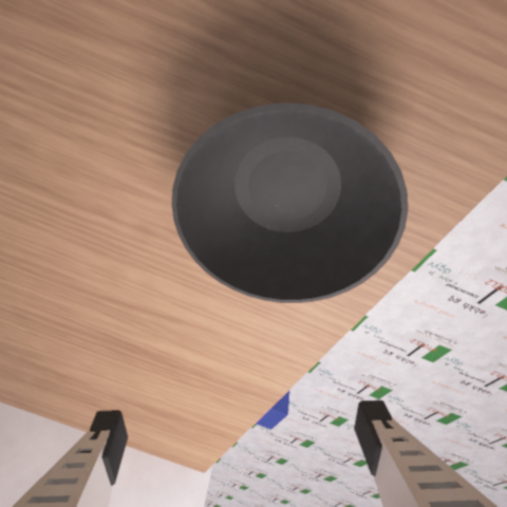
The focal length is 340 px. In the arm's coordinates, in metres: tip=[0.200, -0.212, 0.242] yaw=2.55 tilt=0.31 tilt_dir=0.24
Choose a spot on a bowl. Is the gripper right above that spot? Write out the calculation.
Bowl: pixel (289, 203)
Spot straight below the gripper: (276, 204)
Gap right in the image ≈ 0.009 m
Gap up in the image ≈ 0.001 m
Image right, in the arm's axes = (cos(yaw), sin(yaw)) = (cos(2.55), sin(2.55)) = (-0.830, 0.558)
Image up, in the arm's axes = (-sin(yaw), cos(yaw)) = (-0.558, -0.830)
Move = gap right × image right + gap up × image up = 0.009 × (-0.830, 0.558) + 0.001 × (-0.558, -0.830) = (-0.008, 0.004) m
Target = tip + move = (0.200, -0.212) + (-0.008, 0.004) = (0.192, -0.208) m
Distance to move = √((-0.008)² + 0.004²) = 0.009 m
Lined up (within 0.02 m)? 0.009 < 0.02, so yes
